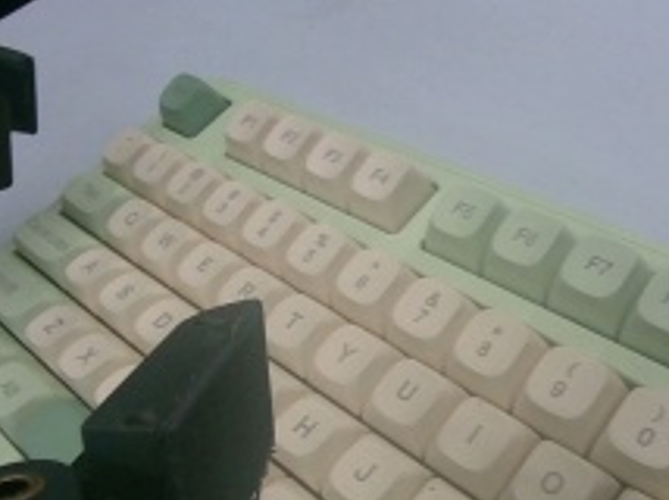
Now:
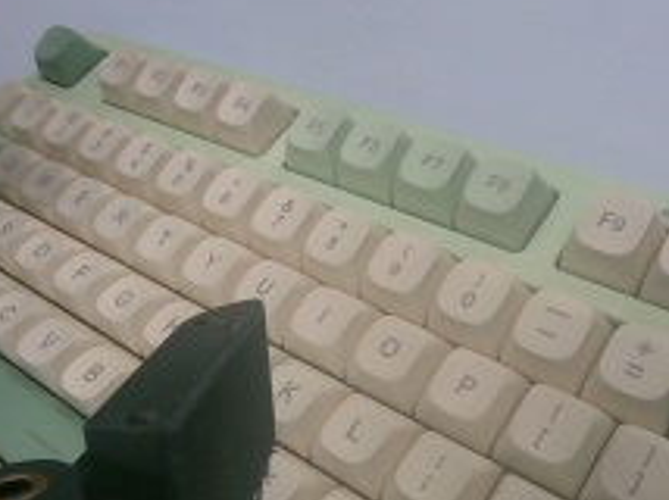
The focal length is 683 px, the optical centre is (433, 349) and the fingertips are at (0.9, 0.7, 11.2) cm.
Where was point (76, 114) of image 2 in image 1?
[202, 170]
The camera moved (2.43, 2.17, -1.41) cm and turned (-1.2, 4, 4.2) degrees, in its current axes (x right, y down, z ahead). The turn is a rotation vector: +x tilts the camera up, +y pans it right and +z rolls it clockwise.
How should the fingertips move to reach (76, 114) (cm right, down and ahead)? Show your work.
Match in image 1: (202, 170)
Lens distortion: small
Without the rotation = (202, 170) rotated by (1.2, -4, -4.2) degrees = (132, 169)
Parallax in x = 132 − 76 = 56 px
Pixels from centre = 132 − 433 = -301 px
Depth = (focal length × move right − pixels from centre × move ahead) ÷ parallax = (683 × 2.43 − (-301) × (-1.41)) ÷ 56 = (1659.69 − 424.41) ÷ 56 = 1235.28 ÷ 56 = 22.1 cm
Right of the camera ≈ -11.7 cm
Down from the camera ≈ -7.7 cm
Offset = (right, down, depth) − fingertips = (-11.7, -7.7, 22.1) − (0.9, 0.7, 11.2) = (-12.6, -8.4, 10.9) cm
Between the fingers? no
